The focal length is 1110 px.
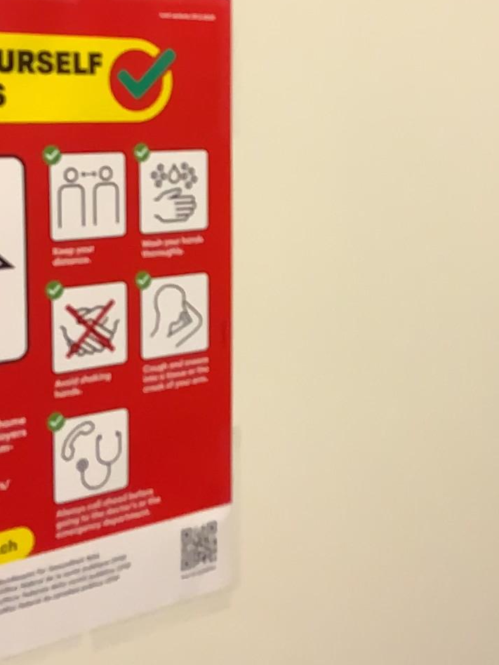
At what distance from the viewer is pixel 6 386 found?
70 cm

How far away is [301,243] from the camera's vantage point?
0.81 meters

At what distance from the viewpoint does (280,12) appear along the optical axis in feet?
2.51

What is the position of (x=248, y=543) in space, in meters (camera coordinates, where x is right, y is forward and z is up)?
(0.00, 0.83, -0.15)

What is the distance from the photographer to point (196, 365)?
30.4 inches

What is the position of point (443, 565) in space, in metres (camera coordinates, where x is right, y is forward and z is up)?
(0.16, 0.95, -0.19)

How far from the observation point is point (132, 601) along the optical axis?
781 millimetres

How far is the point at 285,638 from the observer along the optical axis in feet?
2.85

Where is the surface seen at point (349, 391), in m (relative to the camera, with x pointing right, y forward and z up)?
(0.08, 0.86, -0.04)

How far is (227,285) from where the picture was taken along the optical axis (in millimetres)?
779

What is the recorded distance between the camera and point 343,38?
801 mm

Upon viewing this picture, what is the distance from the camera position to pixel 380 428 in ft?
2.91
